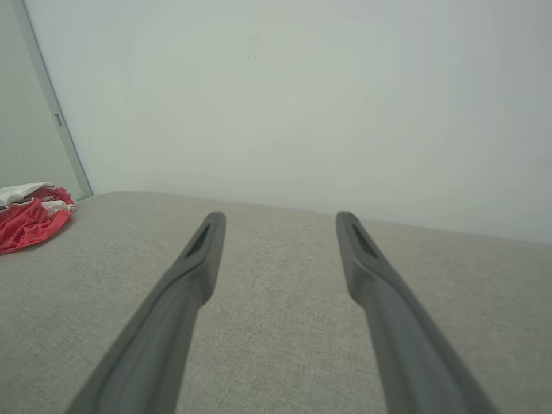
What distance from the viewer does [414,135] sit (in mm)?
496

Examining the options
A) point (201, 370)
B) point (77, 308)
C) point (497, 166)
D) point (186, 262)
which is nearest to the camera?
point (186, 262)

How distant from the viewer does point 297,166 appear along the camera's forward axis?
613 millimetres

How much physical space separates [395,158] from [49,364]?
56.2 cm

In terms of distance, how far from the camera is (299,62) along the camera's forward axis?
20.63 inches

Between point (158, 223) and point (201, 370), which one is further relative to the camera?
point (158, 223)

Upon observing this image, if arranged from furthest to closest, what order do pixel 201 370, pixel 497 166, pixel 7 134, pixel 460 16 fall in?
pixel 7 134 > pixel 497 166 > pixel 460 16 > pixel 201 370

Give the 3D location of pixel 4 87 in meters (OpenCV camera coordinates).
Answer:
(-0.735, -0.323, 0.722)

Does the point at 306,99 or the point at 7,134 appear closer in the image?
the point at 306,99

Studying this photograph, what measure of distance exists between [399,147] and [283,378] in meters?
0.448

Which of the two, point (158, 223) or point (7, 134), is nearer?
point (158, 223)

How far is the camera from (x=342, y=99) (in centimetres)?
52.1

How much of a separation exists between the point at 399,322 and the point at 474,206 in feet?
1.808

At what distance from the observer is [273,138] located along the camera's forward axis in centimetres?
61.0

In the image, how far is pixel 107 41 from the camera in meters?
0.690

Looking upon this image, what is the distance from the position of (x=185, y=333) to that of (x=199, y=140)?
26.63 inches

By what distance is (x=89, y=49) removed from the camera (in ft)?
2.371

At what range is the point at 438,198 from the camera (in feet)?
1.712

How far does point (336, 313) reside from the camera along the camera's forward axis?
0.846ft

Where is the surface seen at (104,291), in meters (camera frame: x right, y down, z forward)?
(-0.192, 0.095, 0.312)

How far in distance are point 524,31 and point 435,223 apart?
333 mm

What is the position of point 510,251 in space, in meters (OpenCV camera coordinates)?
(0.289, 0.055, 0.333)

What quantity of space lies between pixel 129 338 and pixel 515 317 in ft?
1.026
